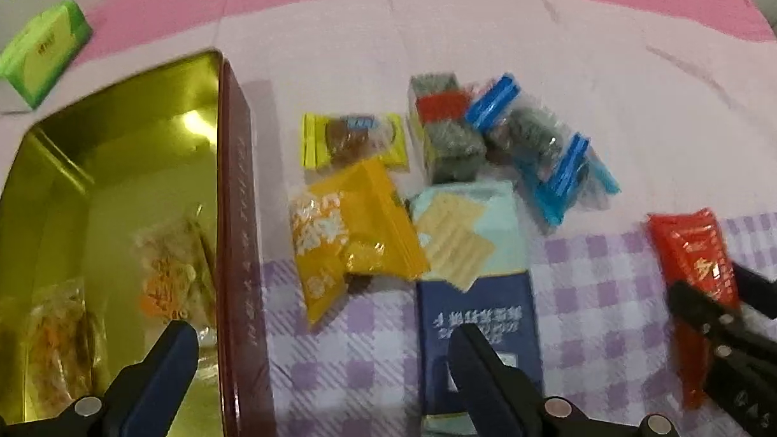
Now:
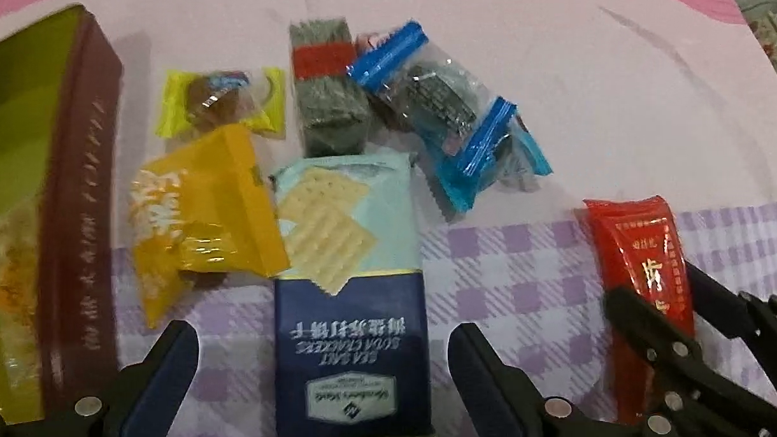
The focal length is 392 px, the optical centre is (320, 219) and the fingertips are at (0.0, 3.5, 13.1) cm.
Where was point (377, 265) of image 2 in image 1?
[497, 267]
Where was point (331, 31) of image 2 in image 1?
[445, 82]
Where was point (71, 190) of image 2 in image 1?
[234, 208]
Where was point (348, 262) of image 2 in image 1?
[474, 266]
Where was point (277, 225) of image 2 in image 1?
[416, 237]
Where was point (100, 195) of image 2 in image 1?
[249, 216]
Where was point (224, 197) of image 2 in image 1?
[374, 214]
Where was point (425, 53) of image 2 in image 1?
[521, 100]
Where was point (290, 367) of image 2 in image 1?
[433, 351]
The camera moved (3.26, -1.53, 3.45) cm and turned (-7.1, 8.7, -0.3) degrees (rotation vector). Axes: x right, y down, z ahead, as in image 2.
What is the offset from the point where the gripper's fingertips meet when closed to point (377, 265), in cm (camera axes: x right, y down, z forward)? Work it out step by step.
Match in image 1: (497, 267)
Lens distortion: too large to triangulate
Depth ~ 13.6 cm
Right of the camera = (x - centre x) * depth / focal length = (377 - 320) * 13.6 / 392 = 2.0 cm
Down from the camera = (y - centre y) * depth / focal length = (265 - 219) * 13.6 / 392 = 1.6 cm
From the fingertips = (right, down, depth) - fingertips = (2.0, 1.6, 13.6) - (0.0, 3.5, 13.1) = (2.0, -1.9, 0.5) cm
Would closing now pinch that exact spot? maybe
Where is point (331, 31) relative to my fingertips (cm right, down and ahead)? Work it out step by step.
Match in image 1: (445, 82)
Lens distortion: too large to triangulate
Depth ~ 15.3 cm
Right of the camera ~ 0.4 cm
Down from the camera ~ -8.0 cm
From the fingertips = (right, down, depth) - fingertips = (0.4, -8.0, 15.3) - (0.0, 3.5, 13.1) = (0.4, -11.5, 2.2) cm
Would closing now pinch that exact spot? no
